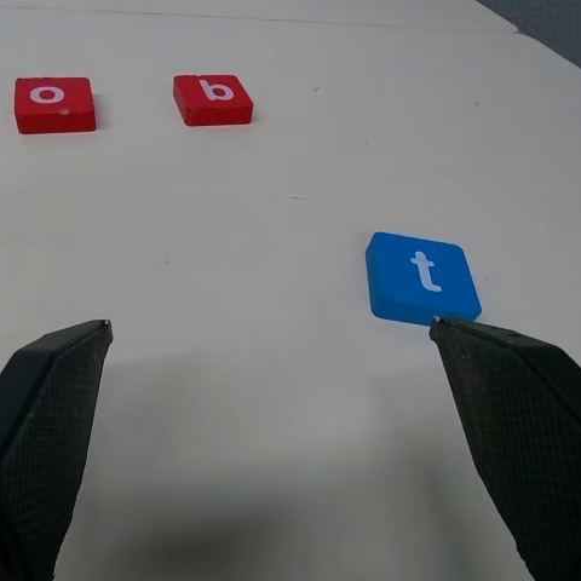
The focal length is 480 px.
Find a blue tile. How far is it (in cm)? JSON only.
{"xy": [419, 279], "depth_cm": 15.2}
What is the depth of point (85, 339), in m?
0.086
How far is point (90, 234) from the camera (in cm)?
15.3
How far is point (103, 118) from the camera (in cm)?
20.0
